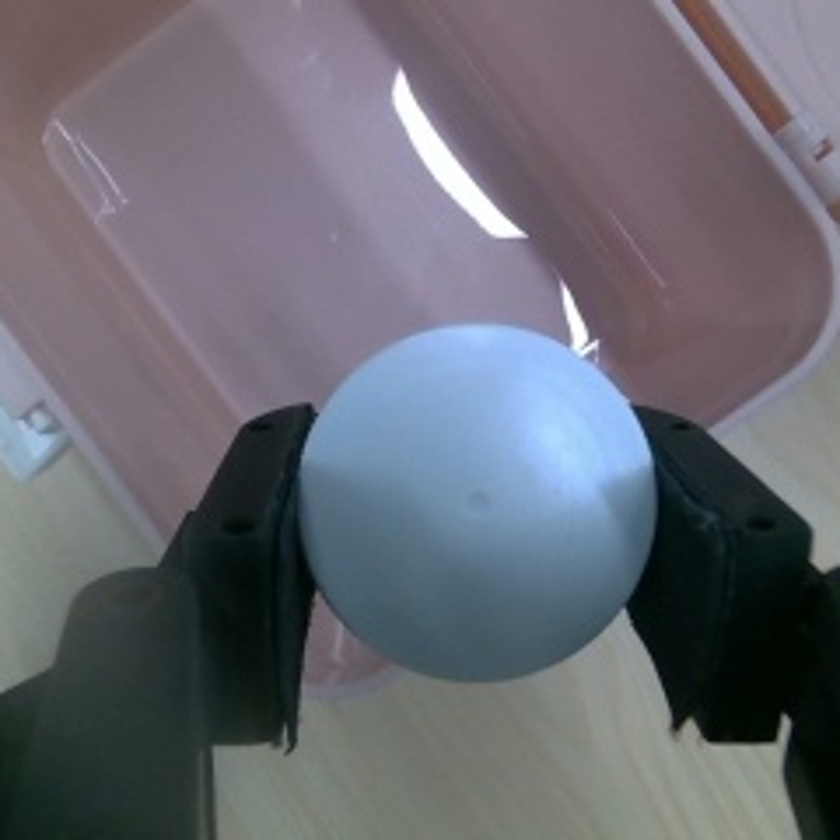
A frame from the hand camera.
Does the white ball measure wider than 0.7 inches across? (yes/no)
yes

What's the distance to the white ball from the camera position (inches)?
3 inches

